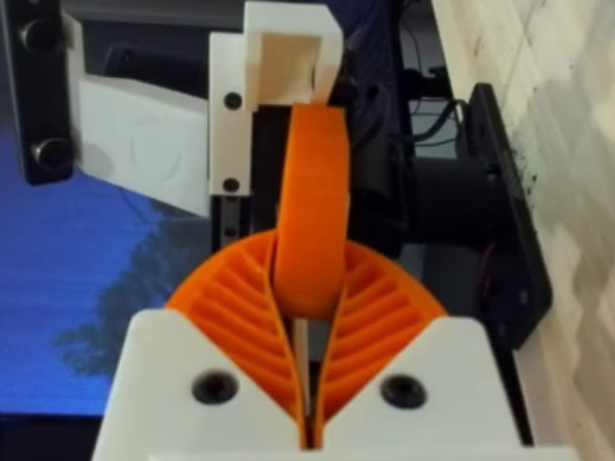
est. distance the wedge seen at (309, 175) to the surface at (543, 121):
274 millimetres
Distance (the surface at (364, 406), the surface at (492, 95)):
395 millimetres
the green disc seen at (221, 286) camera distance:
not in view
